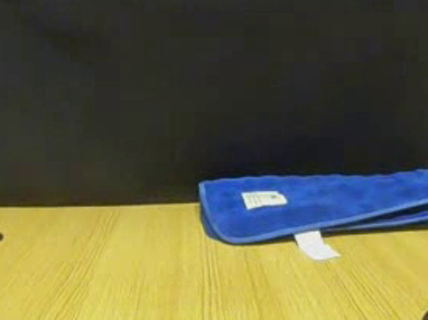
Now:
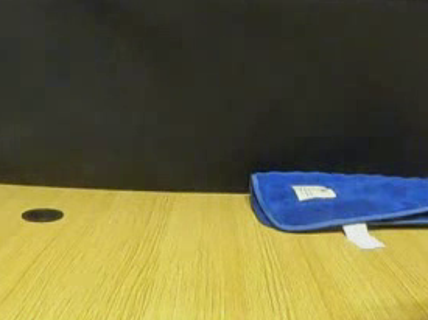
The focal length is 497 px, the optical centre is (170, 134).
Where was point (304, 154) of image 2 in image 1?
[252, 159]
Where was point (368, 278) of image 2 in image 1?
[317, 295]
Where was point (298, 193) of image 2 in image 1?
[247, 201]
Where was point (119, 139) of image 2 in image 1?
[58, 153]
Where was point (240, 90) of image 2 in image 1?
[178, 95]
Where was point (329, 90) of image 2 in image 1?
[273, 89]
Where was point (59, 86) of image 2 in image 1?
out of view
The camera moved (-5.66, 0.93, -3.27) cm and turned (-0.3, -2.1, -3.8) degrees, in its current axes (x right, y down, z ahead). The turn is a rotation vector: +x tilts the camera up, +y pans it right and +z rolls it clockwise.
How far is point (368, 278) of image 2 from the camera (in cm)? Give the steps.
Match in image 1: (317, 295)
Lens distortion: too large to triangulate
Depth by eye ~ 42.9 cm
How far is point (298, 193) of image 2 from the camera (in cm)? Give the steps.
Match in image 1: (247, 201)
Lens distortion: too large to triangulate
Depth by eye ~ 62.7 cm
